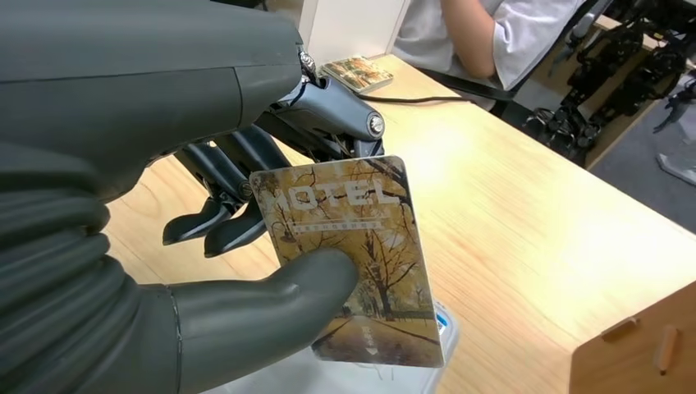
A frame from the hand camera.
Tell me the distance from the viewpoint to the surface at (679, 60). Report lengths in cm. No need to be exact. 149 cm
